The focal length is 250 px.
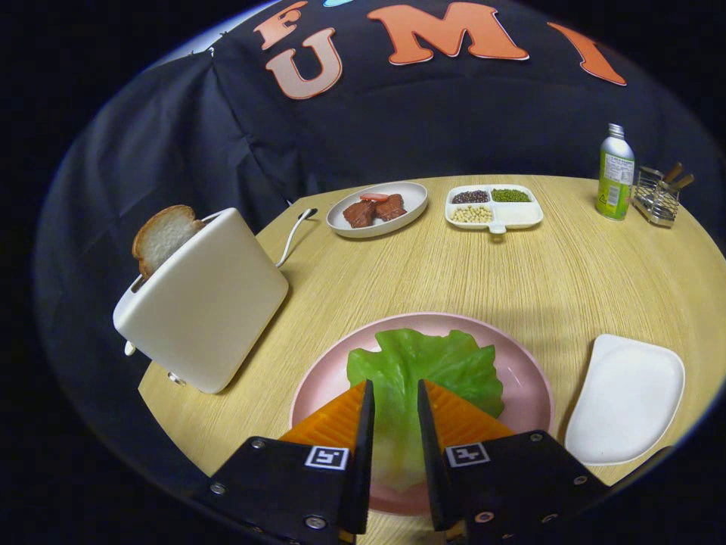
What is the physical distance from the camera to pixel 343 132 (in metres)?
0.682

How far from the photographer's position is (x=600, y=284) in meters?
0.185

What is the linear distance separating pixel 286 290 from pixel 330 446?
0.993 ft

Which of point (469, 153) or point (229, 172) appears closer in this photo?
point (469, 153)

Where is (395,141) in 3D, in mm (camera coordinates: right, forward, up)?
(80, 630, 439)

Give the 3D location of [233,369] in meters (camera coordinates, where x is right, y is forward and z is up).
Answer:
(-0.163, 0.252, -0.131)

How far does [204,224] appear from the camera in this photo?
25.1 cm

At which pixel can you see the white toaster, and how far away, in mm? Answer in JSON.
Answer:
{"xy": [205, 303], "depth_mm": 225}

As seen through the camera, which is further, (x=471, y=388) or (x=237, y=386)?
(x=237, y=386)

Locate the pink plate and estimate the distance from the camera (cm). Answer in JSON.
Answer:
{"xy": [534, 378], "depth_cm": 13.3}

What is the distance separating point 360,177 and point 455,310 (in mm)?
698

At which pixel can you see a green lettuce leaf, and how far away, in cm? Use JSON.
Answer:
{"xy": [432, 363], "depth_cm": 15.8}

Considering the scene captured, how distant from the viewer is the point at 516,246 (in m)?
0.280

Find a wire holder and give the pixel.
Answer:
(657, 197)

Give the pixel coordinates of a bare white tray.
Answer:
[625, 398]

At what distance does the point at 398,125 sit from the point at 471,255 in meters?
0.535

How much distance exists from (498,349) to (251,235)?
12.10 inches

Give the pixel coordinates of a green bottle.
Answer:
(615,175)

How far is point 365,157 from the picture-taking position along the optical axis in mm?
718

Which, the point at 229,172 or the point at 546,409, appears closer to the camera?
the point at 546,409

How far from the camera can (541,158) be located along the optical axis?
1.456 feet

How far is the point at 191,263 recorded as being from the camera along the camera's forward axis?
20.9 centimetres

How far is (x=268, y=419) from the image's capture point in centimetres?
20.5
